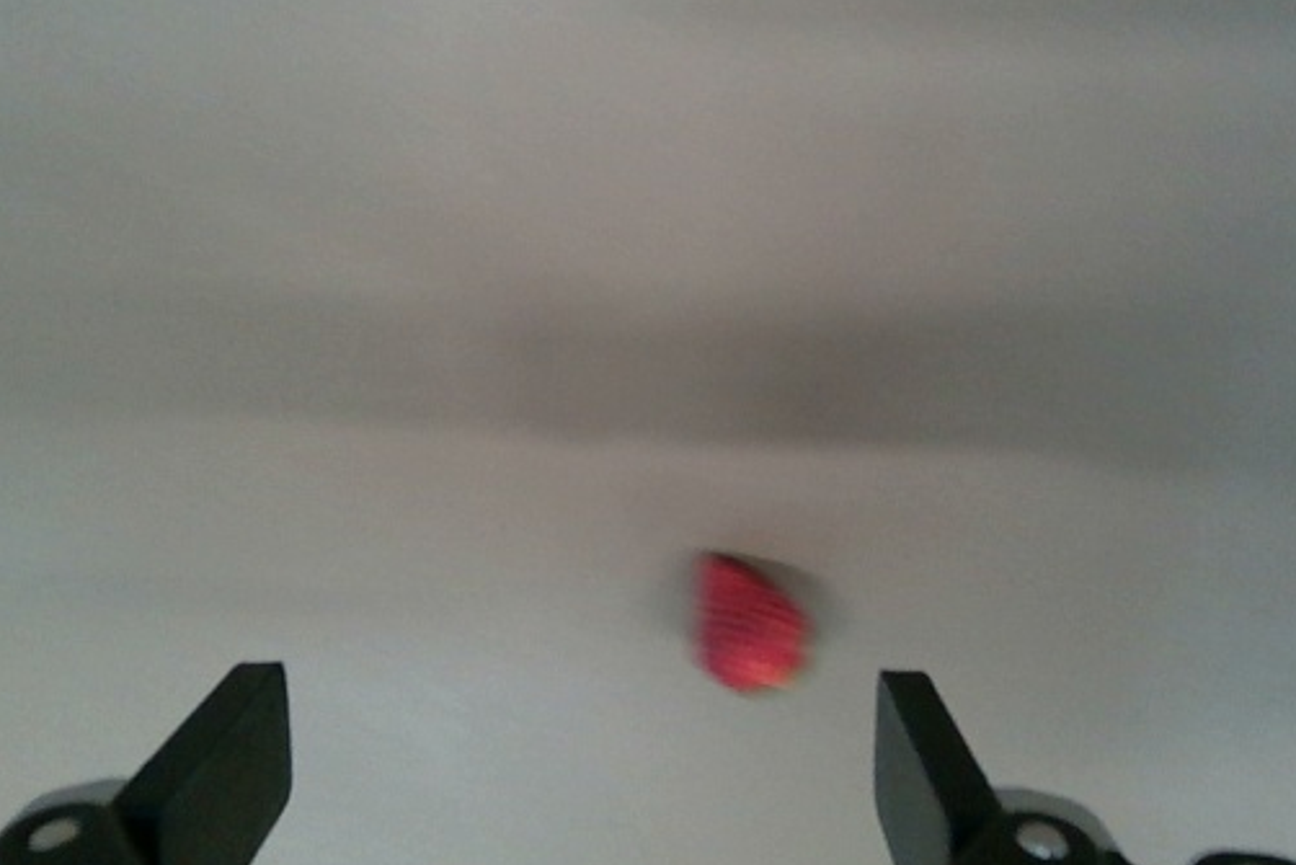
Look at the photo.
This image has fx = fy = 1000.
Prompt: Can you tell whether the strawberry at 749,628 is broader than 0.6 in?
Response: yes

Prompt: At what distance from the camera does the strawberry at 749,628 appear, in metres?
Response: 0.263 m

